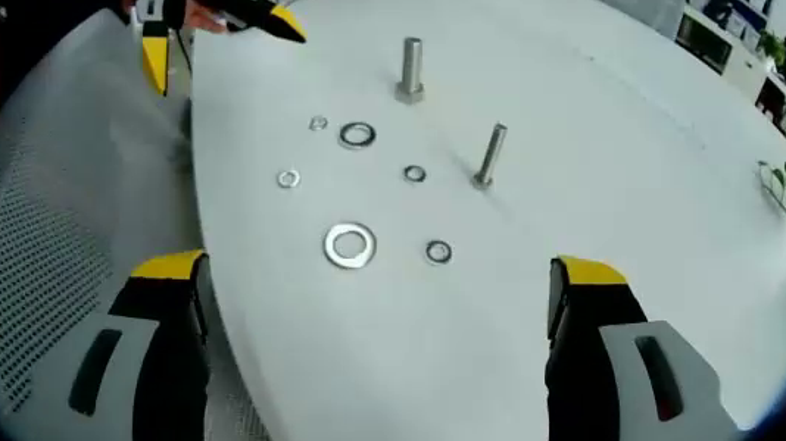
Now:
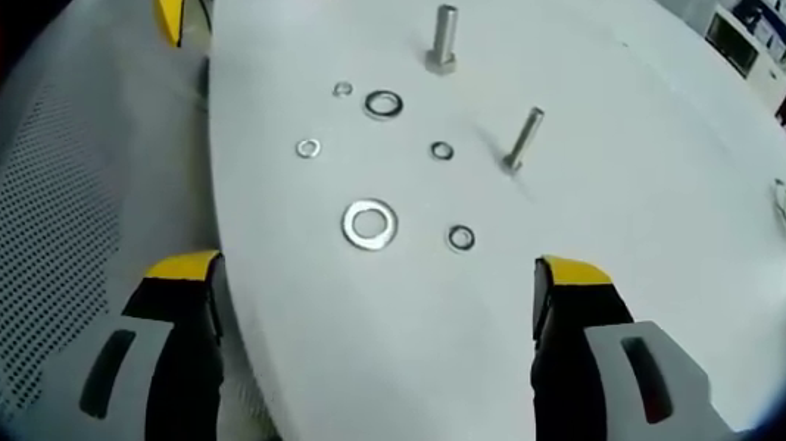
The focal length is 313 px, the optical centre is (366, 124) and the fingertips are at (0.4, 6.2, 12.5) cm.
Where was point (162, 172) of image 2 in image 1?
[151, 204]
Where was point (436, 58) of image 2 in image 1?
[405, 88]
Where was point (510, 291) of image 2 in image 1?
[491, 301]
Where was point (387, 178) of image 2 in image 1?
[364, 202]
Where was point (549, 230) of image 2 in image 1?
[525, 236]
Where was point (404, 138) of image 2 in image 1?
[377, 165]
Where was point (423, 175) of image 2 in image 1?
[397, 197]
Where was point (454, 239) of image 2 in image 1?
[431, 253]
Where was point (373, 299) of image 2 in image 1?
[356, 314]
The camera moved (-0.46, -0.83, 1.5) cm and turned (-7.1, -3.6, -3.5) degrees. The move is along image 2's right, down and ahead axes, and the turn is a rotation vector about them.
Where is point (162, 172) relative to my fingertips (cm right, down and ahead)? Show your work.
In image 1: (151, 204)
Lens distortion: too large to triangulate
Depth: about 19.7 cm
Right of the camera: about -15.2 cm
Down from the camera: about 3.6 cm
Offset = (right, down, depth) - fingertips = (-15.2, 3.6, 19.7) - (0.4, 6.2, 12.5) = (-15.6, -2.6, 7.2) cm
Is that point where the fingertips would close? no
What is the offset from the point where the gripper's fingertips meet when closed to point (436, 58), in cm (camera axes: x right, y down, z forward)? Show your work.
In image 1: (405, 88)
Lens distortion: small
Without the rotation = (405, 88) rotated by (7.1, 3.6, 3.5) degrees = (430, 51)
Disparity in y = 51 - 58 = -7 px, too small to triangulate
Depth: about 29.8 cm
Right of the camera: about 6.9 cm
Down from the camera: about -6.6 cm
Offset = (right, down, depth) - fingertips = (6.9, -6.6, 29.8) - (0.4, 6.2, 12.5) = (6.5, -12.8, 17.3) cm
Is that point where the fingertips would close? no
